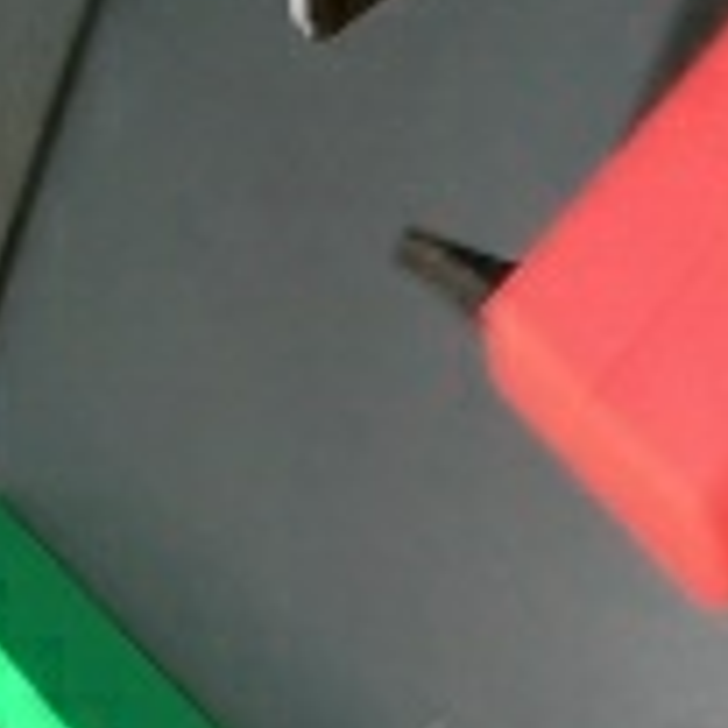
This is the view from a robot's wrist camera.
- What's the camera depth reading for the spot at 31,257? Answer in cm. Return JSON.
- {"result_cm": 43.9}
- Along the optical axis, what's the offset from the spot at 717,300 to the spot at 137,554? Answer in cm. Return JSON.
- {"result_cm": 19.3}
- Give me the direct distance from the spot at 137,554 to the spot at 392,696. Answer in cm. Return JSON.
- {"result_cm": 11.3}
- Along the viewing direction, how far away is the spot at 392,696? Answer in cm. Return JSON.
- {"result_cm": 32.5}
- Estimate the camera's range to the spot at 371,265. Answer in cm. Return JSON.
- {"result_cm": 33.9}
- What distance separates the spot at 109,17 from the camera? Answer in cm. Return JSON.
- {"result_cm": 41.9}
